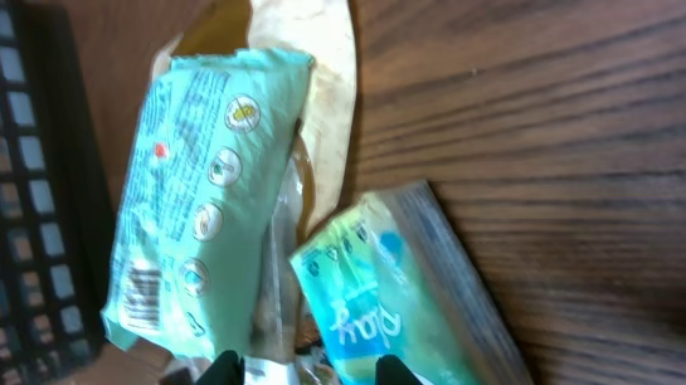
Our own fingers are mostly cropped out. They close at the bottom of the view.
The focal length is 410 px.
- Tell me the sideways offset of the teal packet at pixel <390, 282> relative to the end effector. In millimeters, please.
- Approximately 19 mm to the right.
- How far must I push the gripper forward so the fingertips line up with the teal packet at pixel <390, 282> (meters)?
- Around 0.024 m forward.
